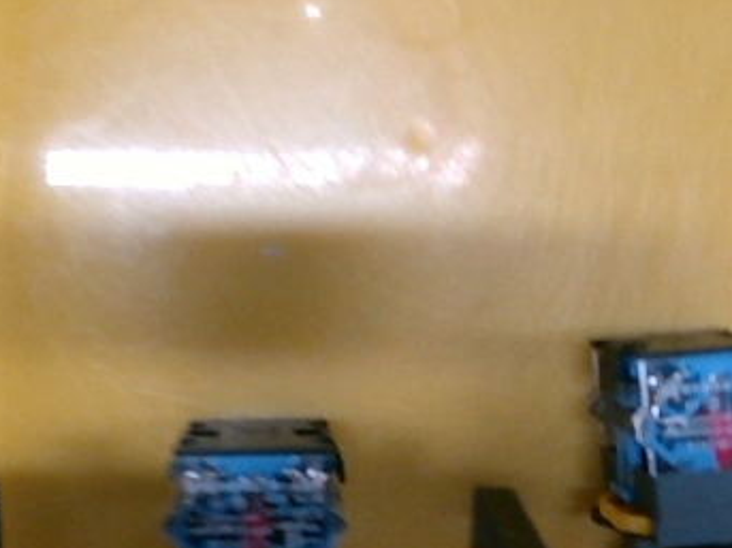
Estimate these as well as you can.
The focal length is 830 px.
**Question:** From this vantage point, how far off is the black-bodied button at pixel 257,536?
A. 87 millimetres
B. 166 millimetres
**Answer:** B. 166 millimetres

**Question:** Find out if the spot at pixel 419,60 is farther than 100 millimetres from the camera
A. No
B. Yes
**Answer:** B. Yes

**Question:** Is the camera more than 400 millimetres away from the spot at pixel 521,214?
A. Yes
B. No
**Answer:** B. No

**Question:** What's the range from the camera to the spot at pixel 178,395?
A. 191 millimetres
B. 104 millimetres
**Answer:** A. 191 millimetres

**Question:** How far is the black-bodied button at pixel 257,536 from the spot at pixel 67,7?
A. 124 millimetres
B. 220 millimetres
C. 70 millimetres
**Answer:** A. 124 millimetres

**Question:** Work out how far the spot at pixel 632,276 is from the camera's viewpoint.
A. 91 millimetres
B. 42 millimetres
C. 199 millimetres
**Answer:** C. 199 millimetres

